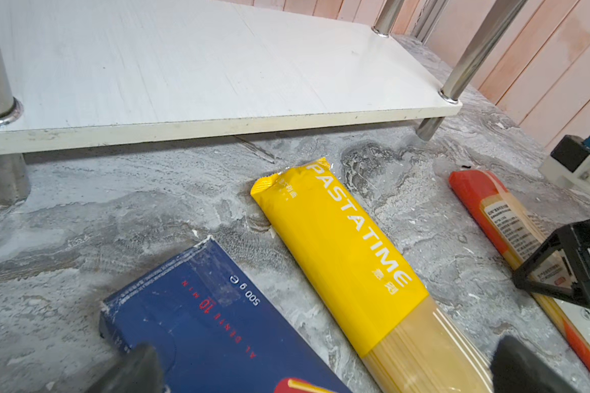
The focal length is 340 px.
Could you tell me the width of the yellow PASTATIME bag @ (363, 279)?

72 mm

Depth-wise, the narrow Spaghetti box @ (255, 391) or the yellow PASTATIME bag @ (363, 279): which comes first?

The narrow Spaghetti box

What's your best estimate of how long the yellow PASTATIME bag @ (363, 279) is?

145 mm

